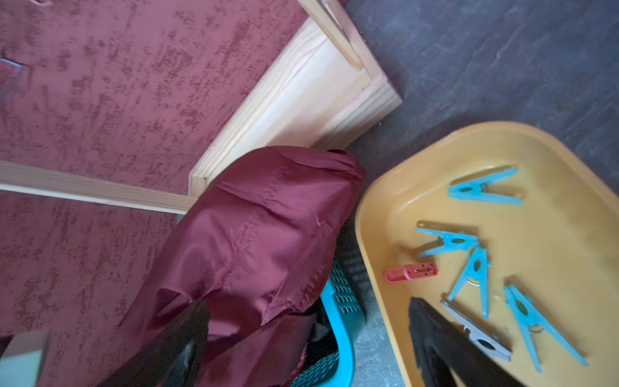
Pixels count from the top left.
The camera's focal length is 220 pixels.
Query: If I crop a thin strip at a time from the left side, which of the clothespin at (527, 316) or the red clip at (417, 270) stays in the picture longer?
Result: the clothespin
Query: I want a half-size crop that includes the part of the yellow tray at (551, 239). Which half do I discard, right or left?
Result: left
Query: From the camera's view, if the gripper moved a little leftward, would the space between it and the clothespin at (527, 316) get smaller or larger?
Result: larger
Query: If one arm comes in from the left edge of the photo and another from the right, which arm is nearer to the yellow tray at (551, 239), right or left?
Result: right
